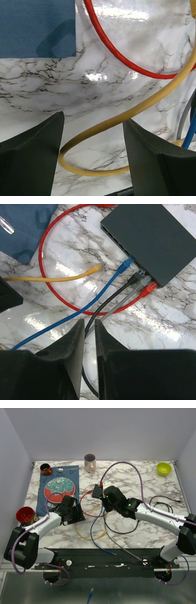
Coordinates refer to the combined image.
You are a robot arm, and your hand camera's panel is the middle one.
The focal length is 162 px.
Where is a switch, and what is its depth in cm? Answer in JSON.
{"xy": [151, 240], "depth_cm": 27.6}
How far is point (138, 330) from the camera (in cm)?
29.8
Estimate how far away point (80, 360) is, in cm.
11.4
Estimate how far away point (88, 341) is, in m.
0.299
